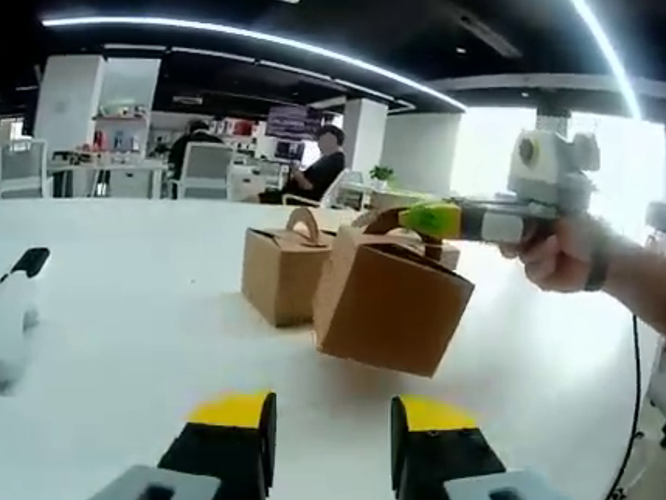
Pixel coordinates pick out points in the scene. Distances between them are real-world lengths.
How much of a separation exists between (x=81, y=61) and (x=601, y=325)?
583.4 cm

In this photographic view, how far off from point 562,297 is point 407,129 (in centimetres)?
543.7

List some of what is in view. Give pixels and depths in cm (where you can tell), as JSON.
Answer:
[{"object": "white table", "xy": [146, 361], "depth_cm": 22.6}, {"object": "black phone", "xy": [30, 261]}, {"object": "white mouse", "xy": [6, 323]}, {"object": "brown paper box", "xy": [391, 302], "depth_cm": 21.6}]

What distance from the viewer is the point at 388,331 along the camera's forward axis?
0.714ft

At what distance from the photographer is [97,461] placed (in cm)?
12.0

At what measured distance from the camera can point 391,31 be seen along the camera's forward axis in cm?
307.9

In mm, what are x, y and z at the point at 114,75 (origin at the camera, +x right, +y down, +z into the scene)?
(-2601, -2086, 2850)

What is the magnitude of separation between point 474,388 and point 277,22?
4017 millimetres

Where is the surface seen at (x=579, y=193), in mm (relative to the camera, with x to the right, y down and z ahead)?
(212, -48, 220)

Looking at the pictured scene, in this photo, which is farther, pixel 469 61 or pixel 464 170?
pixel 464 170

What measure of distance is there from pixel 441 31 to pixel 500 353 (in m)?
3.683

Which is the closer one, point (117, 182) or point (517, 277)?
point (517, 277)

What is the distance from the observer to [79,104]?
335.8 centimetres

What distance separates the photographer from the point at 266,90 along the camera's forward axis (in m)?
5.195

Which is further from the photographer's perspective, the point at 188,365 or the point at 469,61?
the point at 469,61

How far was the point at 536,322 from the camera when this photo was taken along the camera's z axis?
431mm

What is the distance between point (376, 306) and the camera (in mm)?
215

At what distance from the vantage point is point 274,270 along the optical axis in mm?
324
